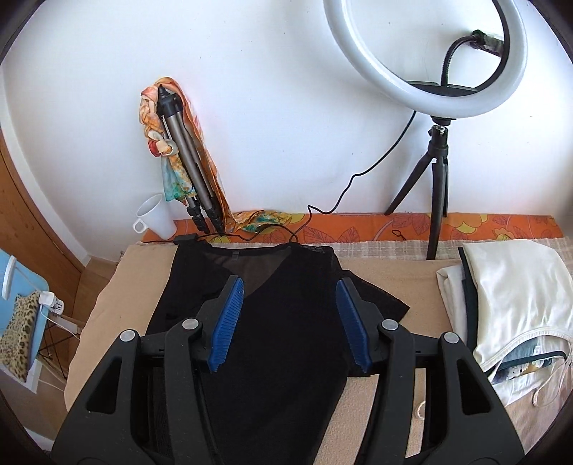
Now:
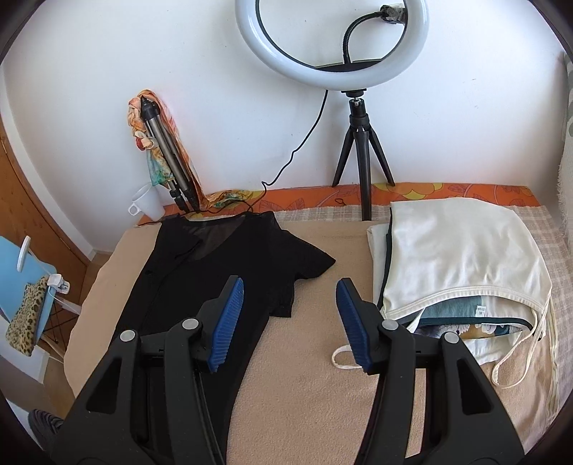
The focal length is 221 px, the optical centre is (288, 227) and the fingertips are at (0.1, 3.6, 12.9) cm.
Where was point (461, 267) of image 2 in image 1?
[527, 313]
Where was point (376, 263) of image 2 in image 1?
[458, 312]
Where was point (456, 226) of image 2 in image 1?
[520, 271]
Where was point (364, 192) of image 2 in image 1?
[434, 229]
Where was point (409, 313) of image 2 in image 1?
[494, 364]
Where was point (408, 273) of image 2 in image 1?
[495, 326]
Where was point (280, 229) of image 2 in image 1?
[341, 269]
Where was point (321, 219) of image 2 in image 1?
[384, 256]
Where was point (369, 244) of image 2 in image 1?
[440, 288]
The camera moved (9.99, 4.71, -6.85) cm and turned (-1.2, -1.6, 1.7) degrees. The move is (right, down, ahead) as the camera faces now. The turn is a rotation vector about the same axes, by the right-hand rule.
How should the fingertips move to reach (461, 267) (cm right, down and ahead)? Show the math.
Match in image 1: (527, 313)
Lens distortion: too large to triangulate
Depth ~ 18.5 cm
Right of the camera ~ 19.1 cm
Down from the camera ~ 4.5 cm
Offset = (right, down, depth) - fingertips = (19.1, 4.5, 18.5) - (0.1, 3.6, 12.9) = (19.0, 0.9, 5.6) cm
Between the fingers? no
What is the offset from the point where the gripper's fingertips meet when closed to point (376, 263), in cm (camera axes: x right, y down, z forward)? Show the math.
Match in image 1: (458, 312)
Lens distortion: too large to triangulate
Depth ~ 25.4 cm
Right of the camera ~ 10.9 cm
Down from the camera ~ 4.4 cm
Offset = (right, down, depth) - fingertips = (10.9, 4.4, 25.4) - (0.1, 3.6, 12.9) = (10.8, 0.8, 12.5) cm
Between the fingers? no
